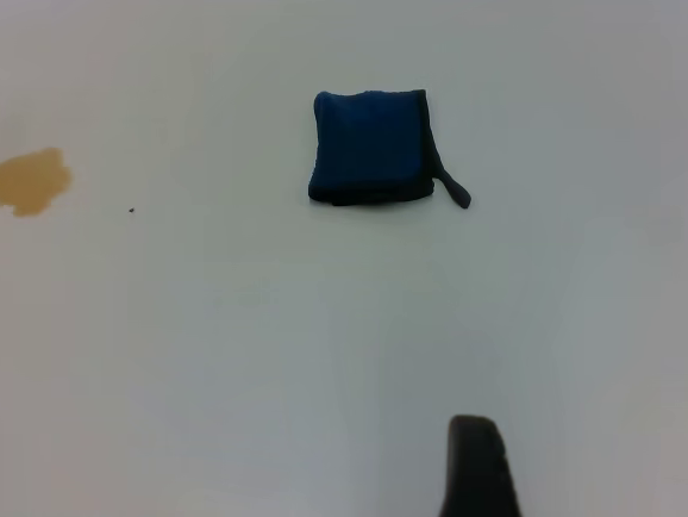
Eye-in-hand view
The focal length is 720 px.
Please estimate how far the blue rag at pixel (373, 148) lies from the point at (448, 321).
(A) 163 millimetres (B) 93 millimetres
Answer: (A)
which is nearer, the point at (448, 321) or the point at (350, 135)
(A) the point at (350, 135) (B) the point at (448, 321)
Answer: (B)
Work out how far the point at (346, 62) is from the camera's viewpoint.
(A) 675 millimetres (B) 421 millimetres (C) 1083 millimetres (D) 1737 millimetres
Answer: (A)
